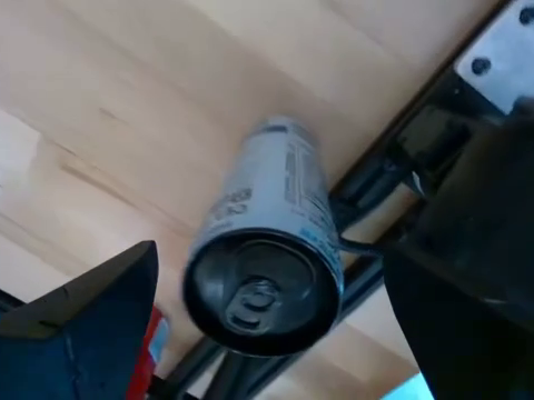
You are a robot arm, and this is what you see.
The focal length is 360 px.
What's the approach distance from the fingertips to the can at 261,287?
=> 0.005 m
